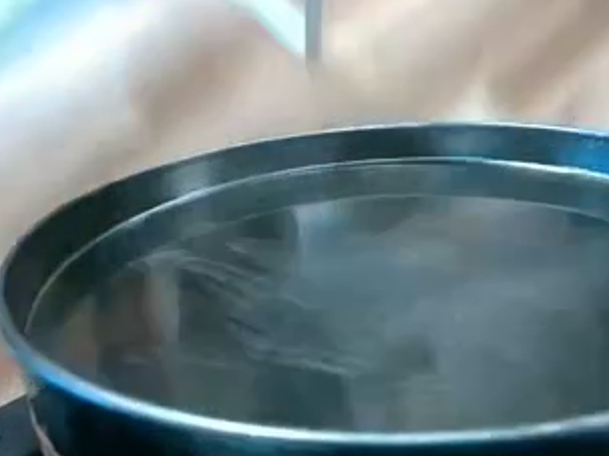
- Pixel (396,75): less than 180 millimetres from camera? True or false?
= false
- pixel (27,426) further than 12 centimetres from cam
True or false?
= false
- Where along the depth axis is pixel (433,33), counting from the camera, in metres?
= 0.451
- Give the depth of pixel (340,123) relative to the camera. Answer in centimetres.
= 42.1
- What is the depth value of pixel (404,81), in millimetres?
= 435
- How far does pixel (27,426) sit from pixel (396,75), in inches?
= 15.6
